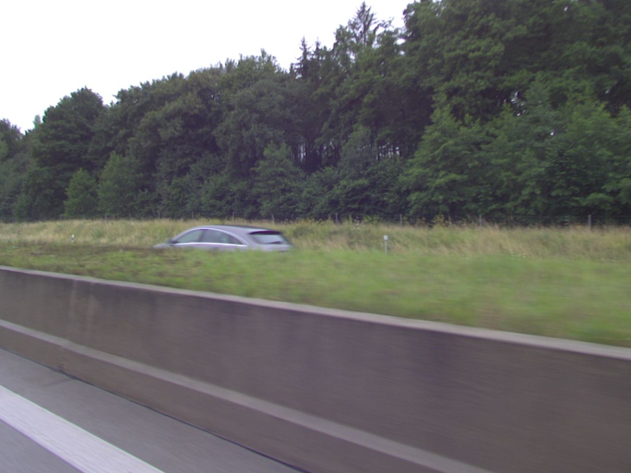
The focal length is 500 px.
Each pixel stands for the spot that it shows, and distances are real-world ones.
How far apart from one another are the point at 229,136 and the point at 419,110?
22.8 meters

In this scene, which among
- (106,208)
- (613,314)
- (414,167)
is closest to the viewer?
(613,314)

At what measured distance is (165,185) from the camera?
208 feet

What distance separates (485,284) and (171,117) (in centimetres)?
6697

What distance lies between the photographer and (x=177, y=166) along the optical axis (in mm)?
64267

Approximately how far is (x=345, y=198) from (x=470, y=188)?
32.4 ft

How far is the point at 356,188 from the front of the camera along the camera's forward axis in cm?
4175

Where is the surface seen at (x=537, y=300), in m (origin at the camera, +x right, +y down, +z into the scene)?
(1.41, 0.40, 3.36)

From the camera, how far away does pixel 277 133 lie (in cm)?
5218

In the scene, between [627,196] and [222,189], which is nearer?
[627,196]

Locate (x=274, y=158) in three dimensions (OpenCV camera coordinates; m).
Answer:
(-4.08, -7.53, 49.70)

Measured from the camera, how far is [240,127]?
55.4m

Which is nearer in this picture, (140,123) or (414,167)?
(414,167)

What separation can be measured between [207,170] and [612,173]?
43320mm

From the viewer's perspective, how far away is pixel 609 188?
30028 mm

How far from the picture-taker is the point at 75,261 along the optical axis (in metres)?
7.63

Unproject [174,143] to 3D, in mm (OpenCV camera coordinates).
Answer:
(-18564, -11894, 64446)

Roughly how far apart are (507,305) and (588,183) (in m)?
32.0

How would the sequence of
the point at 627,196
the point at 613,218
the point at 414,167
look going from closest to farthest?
1. the point at 627,196
2. the point at 613,218
3. the point at 414,167

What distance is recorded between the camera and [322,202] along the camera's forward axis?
44370mm

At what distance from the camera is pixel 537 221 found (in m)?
33.4

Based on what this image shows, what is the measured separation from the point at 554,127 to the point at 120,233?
37.2 meters
